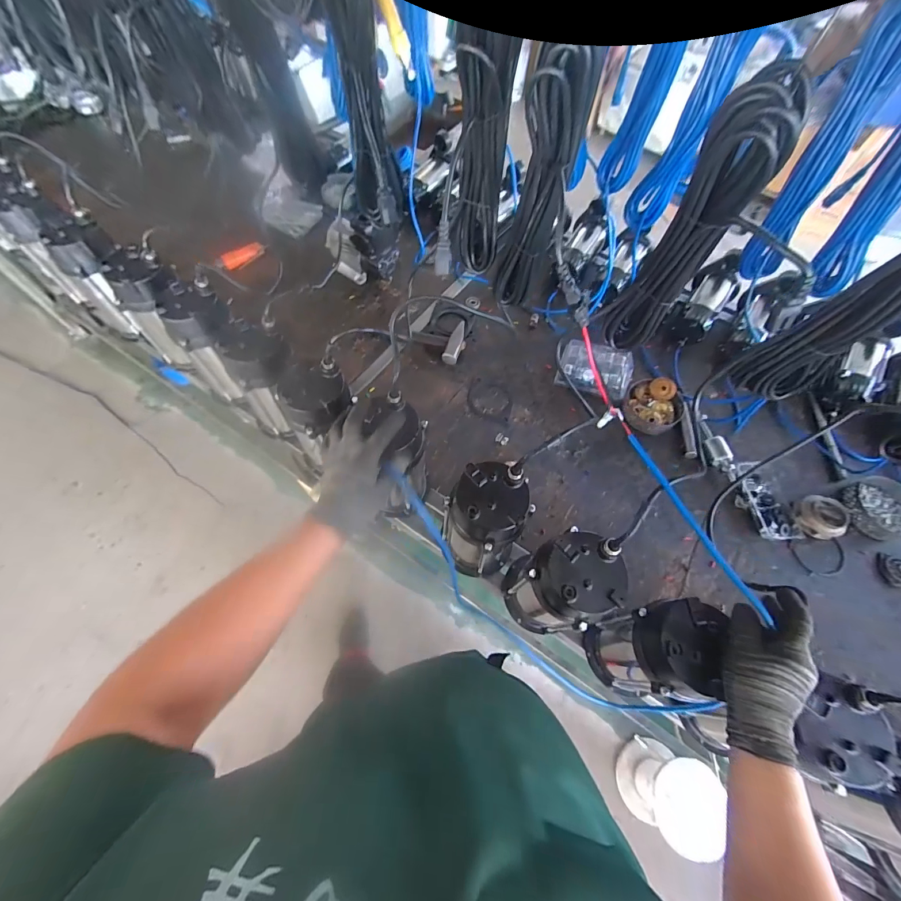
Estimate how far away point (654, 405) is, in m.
0.913
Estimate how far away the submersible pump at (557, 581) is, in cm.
62.7
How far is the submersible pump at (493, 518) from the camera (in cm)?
67.0
